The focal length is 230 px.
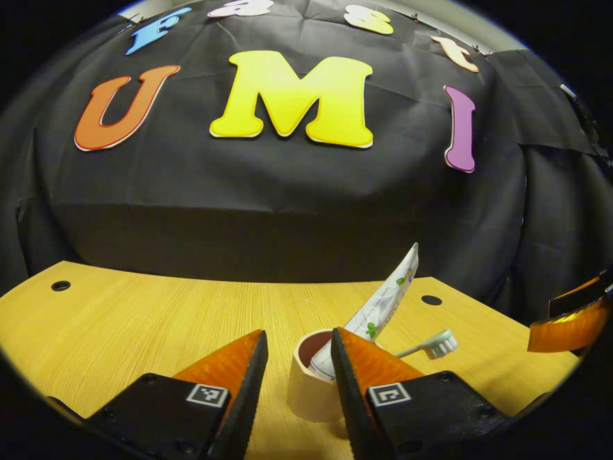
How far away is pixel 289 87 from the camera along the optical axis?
0.406m

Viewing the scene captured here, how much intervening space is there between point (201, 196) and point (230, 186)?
0.202 feet

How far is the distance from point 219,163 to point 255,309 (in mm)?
317

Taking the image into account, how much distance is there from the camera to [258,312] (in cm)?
32.8

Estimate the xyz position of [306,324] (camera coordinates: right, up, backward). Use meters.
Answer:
(0.000, -0.166, -0.312)

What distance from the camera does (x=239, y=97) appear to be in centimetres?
39.3

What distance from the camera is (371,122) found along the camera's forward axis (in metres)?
0.447

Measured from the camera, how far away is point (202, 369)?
3.19 inches

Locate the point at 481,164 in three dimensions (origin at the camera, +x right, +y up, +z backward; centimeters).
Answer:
(58.0, 25.7, -52.9)

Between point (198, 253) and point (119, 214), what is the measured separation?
0.208 metres

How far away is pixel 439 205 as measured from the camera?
0.534 meters

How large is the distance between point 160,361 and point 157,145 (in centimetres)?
44.9

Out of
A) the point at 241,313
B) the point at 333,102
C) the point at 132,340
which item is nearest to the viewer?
the point at 132,340

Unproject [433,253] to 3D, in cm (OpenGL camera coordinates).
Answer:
(37.2, -7.3, -56.4)

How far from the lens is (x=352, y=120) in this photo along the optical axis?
1.434 feet

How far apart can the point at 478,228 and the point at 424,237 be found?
27.4 cm

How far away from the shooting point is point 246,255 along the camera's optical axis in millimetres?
422

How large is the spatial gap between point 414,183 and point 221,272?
0.505 meters

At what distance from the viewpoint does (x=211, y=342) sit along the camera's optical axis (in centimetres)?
23.0

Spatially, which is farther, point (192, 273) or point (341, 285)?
point (341, 285)

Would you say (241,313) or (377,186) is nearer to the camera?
(241,313)

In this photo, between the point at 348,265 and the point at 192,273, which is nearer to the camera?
the point at 192,273

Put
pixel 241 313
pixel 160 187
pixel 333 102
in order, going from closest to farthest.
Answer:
pixel 241 313 → pixel 160 187 → pixel 333 102
